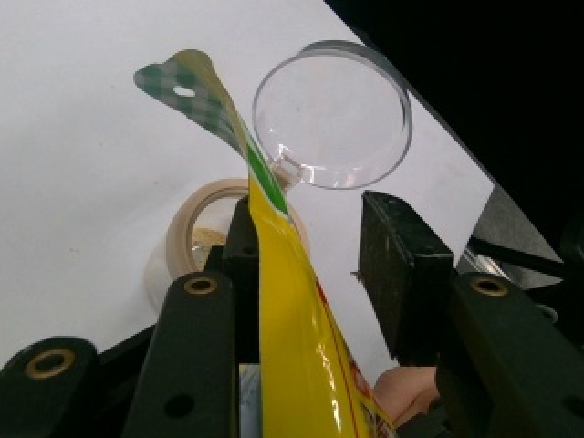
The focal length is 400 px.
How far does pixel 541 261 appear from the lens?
1.251 meters

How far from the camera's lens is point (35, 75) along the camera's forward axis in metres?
0.280

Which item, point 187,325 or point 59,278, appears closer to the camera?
point 187,325

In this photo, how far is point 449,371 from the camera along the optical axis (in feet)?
0.251

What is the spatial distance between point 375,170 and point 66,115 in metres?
0.226

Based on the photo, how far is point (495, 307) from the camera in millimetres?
69

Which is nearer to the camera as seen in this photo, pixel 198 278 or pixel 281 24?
pixel 198 278

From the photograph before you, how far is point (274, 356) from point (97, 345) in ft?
0.710

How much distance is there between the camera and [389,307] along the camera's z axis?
0.088 metres

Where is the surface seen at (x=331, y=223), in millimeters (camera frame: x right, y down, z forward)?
(35, 4, 361)

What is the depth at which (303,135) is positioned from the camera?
8.20 inches

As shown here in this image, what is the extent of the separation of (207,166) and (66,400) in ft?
0.923

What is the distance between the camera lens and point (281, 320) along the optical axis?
76 mm

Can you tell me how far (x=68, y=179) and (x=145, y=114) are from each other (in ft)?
0.264

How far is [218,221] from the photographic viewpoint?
30.7 cm

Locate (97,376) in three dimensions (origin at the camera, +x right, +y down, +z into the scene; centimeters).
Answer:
(-3.1, 2.5, 6.1)

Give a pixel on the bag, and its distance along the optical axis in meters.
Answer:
(294,320), 0.076 meters

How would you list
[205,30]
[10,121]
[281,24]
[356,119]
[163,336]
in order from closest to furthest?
[163,336]
[356,119]
[10,121]
[205,30]
[281,24]
